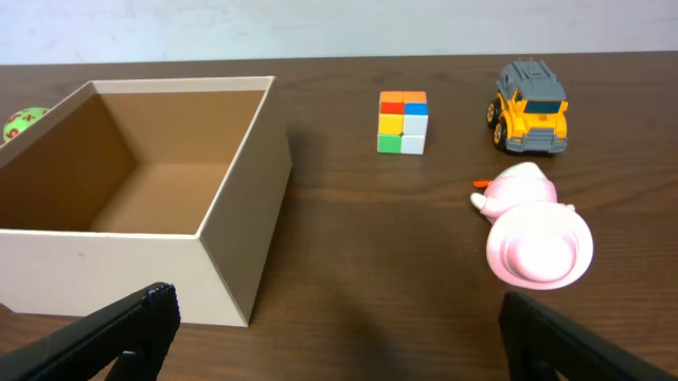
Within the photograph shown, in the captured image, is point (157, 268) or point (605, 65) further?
point (605, 65)

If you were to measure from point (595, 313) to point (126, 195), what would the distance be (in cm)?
41.9

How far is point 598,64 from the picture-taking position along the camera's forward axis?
504 mm

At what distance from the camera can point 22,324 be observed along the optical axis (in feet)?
0.829

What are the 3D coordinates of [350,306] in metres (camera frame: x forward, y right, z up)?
(0.249, 0.010, -0.085)

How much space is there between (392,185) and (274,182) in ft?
0.377

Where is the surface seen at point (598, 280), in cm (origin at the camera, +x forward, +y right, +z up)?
(25.0, 19.3, -6.8)

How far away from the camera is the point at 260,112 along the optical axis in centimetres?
26.3

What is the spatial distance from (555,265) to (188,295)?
233 mm

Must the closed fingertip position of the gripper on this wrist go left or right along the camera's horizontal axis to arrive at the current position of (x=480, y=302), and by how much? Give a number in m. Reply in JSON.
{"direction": "right", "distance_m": 0.104}

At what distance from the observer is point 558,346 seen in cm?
7.1

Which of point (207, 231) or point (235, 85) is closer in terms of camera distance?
point (207, 231)

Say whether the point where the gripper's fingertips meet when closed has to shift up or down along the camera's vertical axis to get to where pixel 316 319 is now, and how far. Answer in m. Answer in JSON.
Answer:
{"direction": "down", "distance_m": 0.057}

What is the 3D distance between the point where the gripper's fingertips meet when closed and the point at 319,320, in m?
0.160

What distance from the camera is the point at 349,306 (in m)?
0.249

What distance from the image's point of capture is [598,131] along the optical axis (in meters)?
0.383

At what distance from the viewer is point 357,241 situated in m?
0.292

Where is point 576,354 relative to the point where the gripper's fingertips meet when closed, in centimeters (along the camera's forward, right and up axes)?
(-2.9, 4.7, 0.3)

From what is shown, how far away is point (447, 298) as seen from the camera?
24.8cm

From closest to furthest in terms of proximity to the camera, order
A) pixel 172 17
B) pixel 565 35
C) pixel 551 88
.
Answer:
pixel 551 88, pixel 565 35, pixel 172 17

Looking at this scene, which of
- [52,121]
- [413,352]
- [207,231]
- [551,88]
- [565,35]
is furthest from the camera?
[565,35]

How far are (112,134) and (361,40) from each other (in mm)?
399

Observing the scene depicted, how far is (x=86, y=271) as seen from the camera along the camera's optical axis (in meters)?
0.201

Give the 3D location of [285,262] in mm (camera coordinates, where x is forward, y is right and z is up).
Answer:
(280, -41, -60)

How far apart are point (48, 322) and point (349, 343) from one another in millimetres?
224

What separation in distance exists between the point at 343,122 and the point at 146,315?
1.213 ft

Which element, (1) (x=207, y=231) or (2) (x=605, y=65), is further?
(2) (x=605, y=65)
